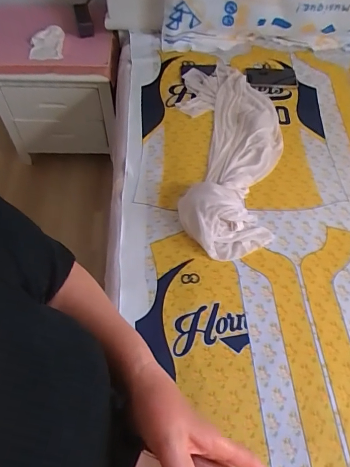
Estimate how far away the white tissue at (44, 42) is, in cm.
131.5
